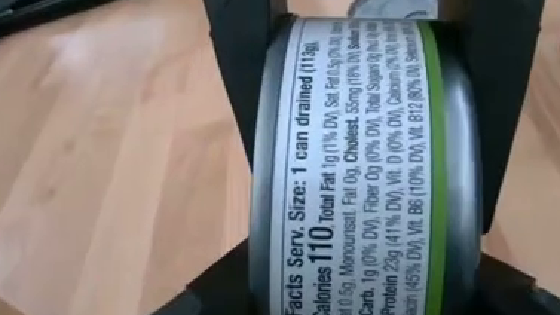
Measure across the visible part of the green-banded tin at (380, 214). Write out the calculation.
Real span: about 3.4 cm
Edge pixels: (251, 214), (479, 214)
Span in the image = 479 - 251 = 228 px
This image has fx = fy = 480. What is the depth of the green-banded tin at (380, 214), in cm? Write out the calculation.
Depth = focal length * real span / span in the image = 480 * 3.4 / 228 = 7.2 cm
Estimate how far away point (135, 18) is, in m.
0.530
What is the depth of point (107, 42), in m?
0.510
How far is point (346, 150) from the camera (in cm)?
7.5
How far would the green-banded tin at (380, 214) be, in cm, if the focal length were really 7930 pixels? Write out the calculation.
Depth = focal length * real span / span in the image = 7930 * 3.4 / 228 = 118.3 cm
